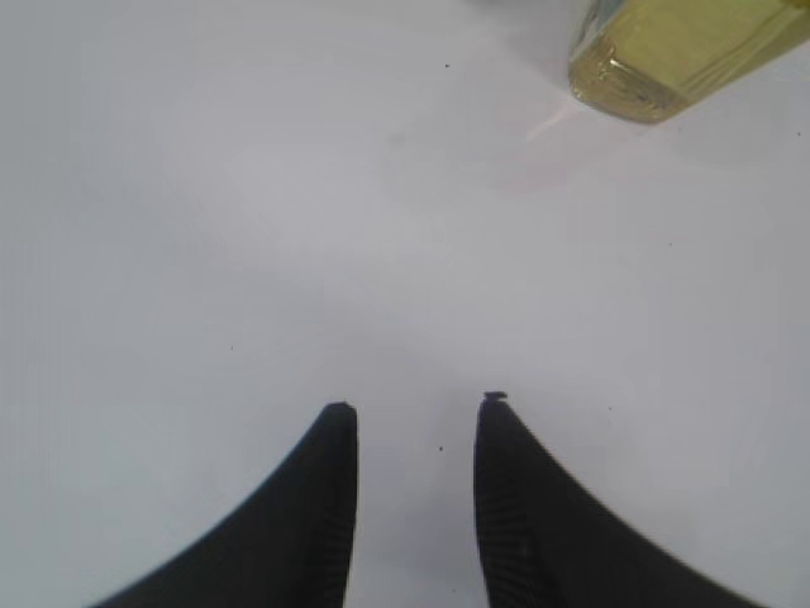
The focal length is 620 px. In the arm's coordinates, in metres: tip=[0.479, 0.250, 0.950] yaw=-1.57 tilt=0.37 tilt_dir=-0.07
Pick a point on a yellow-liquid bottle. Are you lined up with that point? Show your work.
Yellow-liquid bottle: at (648, 57)
Spot straight below the gripper: (400, 349)
Gap right in the image ≈ 0.100 m
Gap up in the image ≈ 0.127 m
Image right, in the arm's axes = (cos(yaw), sin(yaw)) = (cos(-1.57), sin(-1.57)) = (0.001, -1.000)
Image up, in the arm's axes = (-sin(yaw), cos(yaw)) = (1.000, 0.001)
Move = gap right × image right + gap up × image up = 0.100 × (0.001, -1.000) + 0.127 × (1.000, 0.001) = (0.127, -0.100) m
Target = tip + move = (0.479, 0.250) + (0.127, -0.100) = (0.606, 0.150) m
Length of the move = √(0.127² + (-0.100)²) = 0.162 m
Lined up (within 0.02 m)? 0.162 ≥ 0.02, so no
